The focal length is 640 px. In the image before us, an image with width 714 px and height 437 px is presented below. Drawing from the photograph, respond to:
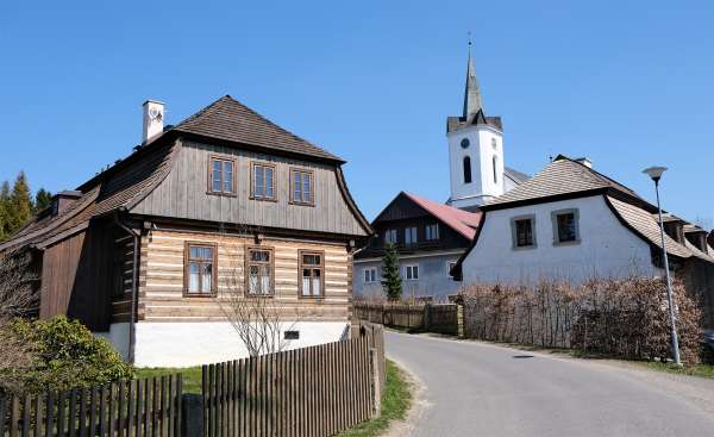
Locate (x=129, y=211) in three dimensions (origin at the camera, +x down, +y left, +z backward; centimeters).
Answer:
(-21, 670, -1870)

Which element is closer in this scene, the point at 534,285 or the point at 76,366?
the point at 76,366

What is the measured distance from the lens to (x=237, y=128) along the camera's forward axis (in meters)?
22.2

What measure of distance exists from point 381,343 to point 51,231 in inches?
483

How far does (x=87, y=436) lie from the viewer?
20.1ft

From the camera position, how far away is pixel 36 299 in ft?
65.2

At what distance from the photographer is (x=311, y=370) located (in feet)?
33.0

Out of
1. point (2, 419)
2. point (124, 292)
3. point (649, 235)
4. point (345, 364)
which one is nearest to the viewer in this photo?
point (2, 419)

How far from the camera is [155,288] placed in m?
19.2

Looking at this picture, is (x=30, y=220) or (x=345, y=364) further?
(x=30, y=220)

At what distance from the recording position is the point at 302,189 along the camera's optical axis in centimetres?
2327

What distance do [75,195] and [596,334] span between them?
2167cm

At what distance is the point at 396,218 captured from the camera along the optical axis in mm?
51906

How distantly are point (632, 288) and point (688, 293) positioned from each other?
8.96 m

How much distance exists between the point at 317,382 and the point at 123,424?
4.16 metres

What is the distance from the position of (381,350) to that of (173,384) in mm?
8929

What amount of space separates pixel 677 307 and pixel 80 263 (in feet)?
65.3

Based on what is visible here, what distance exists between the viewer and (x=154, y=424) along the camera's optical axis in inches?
268

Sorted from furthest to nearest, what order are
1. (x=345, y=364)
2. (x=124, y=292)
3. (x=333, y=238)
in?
(x=333, y=238), (x=124, y=292), (x=345, y=364)

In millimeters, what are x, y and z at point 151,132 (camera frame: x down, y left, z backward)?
(-3506, 8401, -26016)

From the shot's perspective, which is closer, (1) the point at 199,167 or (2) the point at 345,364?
(2) the point at 345,364

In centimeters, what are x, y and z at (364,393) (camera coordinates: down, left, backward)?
(325, -14, -1183)

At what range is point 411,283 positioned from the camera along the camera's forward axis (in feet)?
165
